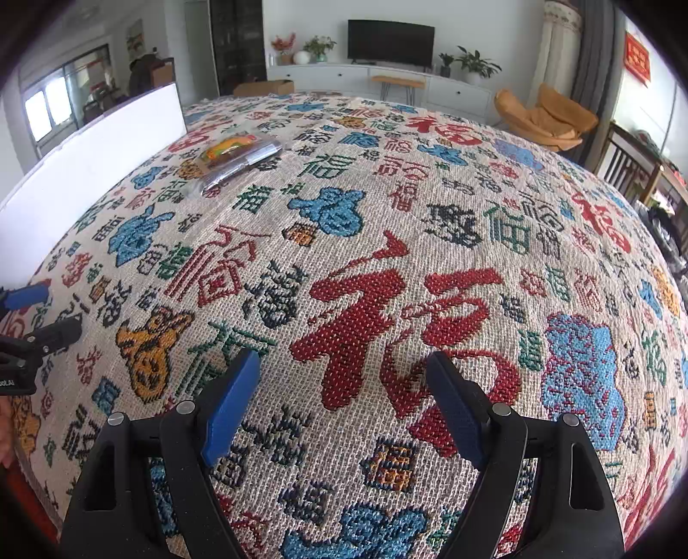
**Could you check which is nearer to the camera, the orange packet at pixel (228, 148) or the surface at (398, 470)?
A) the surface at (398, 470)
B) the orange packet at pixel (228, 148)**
A)

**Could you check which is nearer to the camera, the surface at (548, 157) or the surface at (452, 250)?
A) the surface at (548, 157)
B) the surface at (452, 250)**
B)

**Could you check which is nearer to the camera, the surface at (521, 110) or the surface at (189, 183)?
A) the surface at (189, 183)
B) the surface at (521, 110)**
A)

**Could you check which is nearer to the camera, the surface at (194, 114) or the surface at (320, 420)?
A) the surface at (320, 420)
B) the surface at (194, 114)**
A)

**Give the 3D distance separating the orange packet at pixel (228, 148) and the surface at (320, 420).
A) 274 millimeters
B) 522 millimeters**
A)

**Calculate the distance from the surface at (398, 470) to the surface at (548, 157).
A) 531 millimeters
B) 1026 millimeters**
A)

